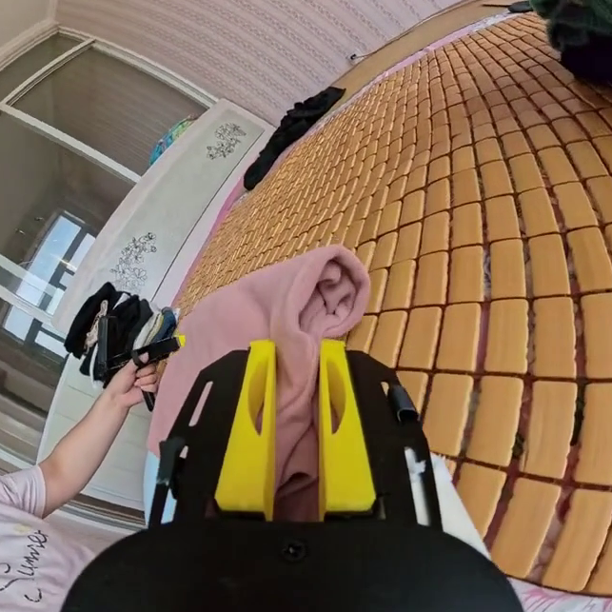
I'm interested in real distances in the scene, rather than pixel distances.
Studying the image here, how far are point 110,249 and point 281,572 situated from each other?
4.966 feet

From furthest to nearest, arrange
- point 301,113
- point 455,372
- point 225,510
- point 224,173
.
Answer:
1. point 224,173
2. point 301,113
3. point 455,372
4. point 225,510

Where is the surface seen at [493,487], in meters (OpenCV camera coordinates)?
(0.079, 0.071, 0.077)

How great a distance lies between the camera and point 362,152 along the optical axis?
382 mm

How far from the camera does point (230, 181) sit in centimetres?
154.7

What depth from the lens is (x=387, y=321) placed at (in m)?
0.17

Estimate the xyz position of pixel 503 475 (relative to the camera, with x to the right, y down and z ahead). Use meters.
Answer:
(0.083, 0.065, 0.077)

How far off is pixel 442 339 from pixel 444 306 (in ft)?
0.07

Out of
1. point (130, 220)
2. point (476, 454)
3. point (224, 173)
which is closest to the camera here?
point (476, 454)

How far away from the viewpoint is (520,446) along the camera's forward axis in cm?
7.8

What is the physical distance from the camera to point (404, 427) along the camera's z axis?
7.2 centimetres

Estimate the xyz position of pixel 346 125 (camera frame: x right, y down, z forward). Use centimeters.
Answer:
(9.4, -41.1, 53.2)

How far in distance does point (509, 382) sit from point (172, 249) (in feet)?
4.87

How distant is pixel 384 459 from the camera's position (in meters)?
0.06

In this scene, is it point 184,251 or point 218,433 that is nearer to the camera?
point 218,433

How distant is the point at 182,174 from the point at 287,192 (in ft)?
3.91

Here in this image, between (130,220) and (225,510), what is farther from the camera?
(130,220)

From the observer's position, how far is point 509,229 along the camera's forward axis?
13.2 centimetres

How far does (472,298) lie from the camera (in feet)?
0.43

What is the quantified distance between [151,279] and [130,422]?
2.570 feet

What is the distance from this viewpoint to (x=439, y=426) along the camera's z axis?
0.11m

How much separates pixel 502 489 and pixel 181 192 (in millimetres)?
1691

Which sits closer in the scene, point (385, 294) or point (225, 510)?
point (225, 510)
